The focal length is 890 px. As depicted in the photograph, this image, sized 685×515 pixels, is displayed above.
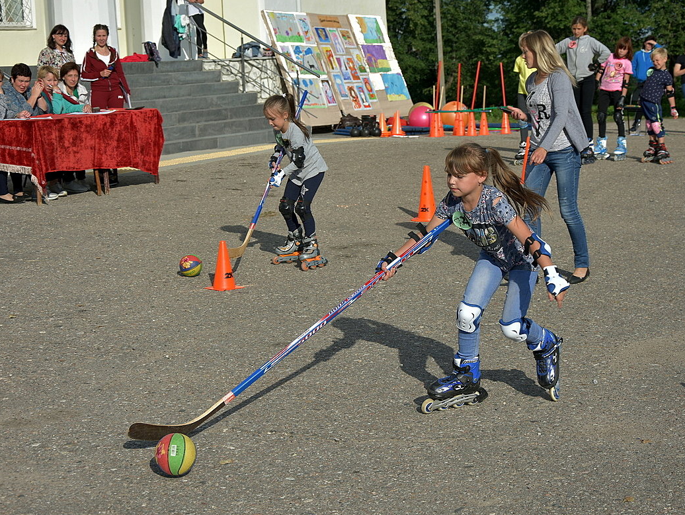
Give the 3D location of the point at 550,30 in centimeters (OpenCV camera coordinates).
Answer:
(1042, -1138, 4480)

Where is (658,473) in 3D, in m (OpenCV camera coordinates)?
(1.45, 0.99, 4.10)

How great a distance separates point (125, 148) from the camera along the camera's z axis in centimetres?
1238

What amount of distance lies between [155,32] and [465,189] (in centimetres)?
1725

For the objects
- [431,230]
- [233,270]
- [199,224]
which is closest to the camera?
[431,230]

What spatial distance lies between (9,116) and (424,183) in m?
5.37

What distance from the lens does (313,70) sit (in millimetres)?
21620

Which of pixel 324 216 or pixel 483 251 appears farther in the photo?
pixel 324 216

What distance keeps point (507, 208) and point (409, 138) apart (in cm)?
1527

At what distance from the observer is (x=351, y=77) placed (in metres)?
23.1

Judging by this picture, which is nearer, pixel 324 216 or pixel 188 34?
pixel 324 216

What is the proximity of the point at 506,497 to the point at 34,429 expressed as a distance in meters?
2.45

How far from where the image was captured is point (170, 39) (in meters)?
19.5

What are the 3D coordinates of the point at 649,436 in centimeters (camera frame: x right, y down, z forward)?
(155, 90, 451)

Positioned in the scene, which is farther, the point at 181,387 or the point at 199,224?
the point at 199,224

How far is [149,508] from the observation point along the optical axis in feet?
12.6

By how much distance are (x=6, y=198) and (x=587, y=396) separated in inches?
340

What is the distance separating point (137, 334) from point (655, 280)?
430 cm

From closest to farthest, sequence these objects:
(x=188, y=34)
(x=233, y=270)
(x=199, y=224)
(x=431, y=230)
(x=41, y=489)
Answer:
(x=41, y=489) < (x=431, y=230) < (x=233, y=270) < (x=199, y=224) < (x=188, y=34)

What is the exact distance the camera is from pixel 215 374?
545cm

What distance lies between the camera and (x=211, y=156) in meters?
15.9

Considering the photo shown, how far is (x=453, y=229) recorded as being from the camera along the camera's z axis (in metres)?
9.95

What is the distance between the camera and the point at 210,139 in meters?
17.3
